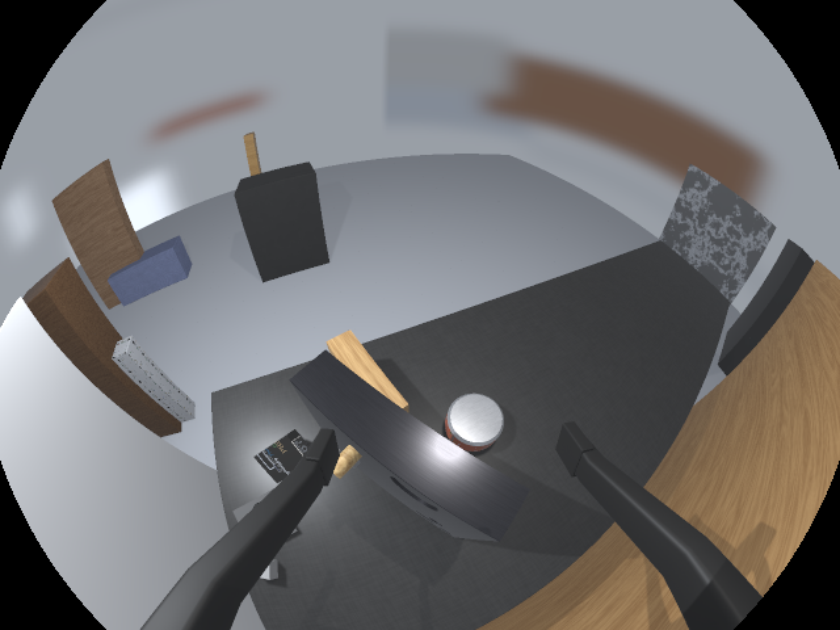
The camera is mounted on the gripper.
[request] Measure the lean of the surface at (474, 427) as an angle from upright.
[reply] approximately 90 deg
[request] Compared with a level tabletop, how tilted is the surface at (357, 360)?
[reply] approximately 0 deg
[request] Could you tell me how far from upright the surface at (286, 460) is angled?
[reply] approximately 40 deg
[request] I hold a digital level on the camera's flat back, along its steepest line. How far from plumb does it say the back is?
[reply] approximately 46 deg
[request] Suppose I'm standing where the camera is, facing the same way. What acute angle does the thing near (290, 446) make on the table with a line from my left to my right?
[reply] approximately 44 deg
